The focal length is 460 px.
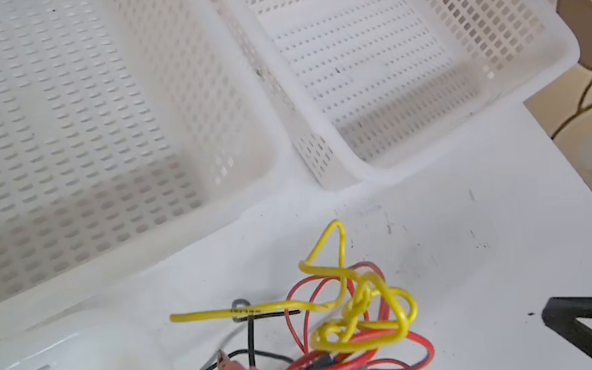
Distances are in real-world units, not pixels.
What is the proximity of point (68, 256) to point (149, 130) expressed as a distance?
0.121m

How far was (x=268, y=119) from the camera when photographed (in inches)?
12.93

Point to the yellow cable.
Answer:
(358, 325)

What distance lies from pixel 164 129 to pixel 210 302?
0.490ft

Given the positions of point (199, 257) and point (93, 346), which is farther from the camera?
point (199, 257)

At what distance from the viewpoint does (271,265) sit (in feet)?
1.296

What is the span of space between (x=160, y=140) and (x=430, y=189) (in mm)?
277

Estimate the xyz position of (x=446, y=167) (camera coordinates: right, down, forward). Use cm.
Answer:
(16.7, -1.8, 50.5)

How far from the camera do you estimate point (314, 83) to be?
1.616 ft

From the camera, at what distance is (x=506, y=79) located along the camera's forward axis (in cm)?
54.4

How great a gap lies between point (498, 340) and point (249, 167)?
0.943 ft

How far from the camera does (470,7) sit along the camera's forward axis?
1.839 ft

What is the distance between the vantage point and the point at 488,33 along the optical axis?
0.553 metres

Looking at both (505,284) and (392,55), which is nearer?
(505,284)

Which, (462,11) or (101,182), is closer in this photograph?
(101,182)

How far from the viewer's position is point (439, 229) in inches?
18.36

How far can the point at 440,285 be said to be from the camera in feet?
1.439

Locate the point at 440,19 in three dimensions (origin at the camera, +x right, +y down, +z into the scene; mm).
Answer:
(185, -197, 587)
